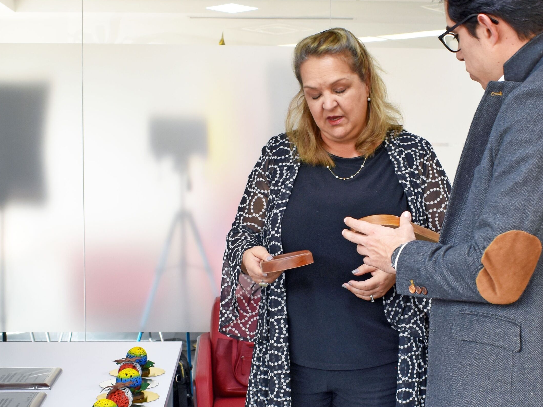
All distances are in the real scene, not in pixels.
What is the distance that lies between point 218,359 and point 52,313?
0.80 m

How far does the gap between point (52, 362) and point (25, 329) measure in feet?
3.87

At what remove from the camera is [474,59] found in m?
1.48

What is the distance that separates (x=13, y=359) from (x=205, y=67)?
1.55 metres

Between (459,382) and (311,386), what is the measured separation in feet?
1.84

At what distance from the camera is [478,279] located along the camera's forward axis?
128 cm

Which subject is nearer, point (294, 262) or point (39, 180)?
point (294, 262)

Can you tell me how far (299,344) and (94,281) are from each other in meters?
1.87

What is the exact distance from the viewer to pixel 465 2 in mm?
1434

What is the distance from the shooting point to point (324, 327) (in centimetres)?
185

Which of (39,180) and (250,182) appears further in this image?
(39,180)

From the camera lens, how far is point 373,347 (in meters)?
1.81

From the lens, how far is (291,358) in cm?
187

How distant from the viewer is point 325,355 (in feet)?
6.01

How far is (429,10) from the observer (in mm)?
3504

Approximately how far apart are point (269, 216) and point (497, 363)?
783mm

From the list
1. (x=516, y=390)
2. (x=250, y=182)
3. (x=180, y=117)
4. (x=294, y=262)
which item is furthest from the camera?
(x=180, y=117)

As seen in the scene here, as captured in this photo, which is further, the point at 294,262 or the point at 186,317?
the point at 186,317

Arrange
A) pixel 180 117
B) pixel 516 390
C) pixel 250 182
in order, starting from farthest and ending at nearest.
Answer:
pixel 180 117, pixel 250 182, pixel 516 390

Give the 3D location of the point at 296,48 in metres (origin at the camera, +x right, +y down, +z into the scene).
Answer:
(0.07, -0.40, 2.10)

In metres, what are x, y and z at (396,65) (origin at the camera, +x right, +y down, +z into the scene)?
(0.55, -0.60, 3.53)

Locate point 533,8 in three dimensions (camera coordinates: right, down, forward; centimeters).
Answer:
(45, -34, 139)

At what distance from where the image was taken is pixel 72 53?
3.50 m
